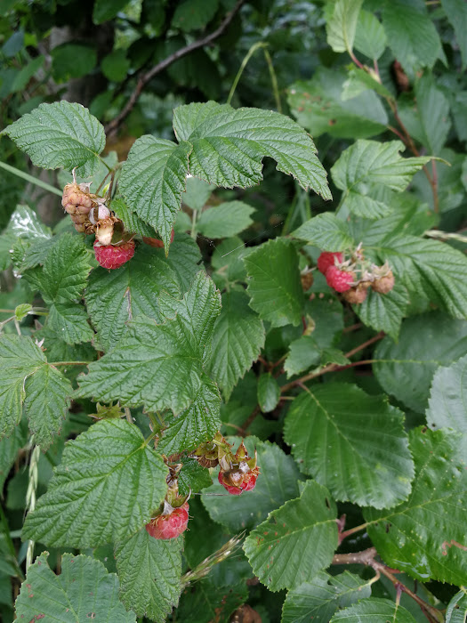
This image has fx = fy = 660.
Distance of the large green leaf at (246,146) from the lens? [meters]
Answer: 0.250m.
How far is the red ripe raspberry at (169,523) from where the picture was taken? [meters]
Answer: 0.245m.
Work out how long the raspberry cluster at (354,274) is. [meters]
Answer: 0.041m.
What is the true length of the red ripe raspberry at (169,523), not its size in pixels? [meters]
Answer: 0.016m.
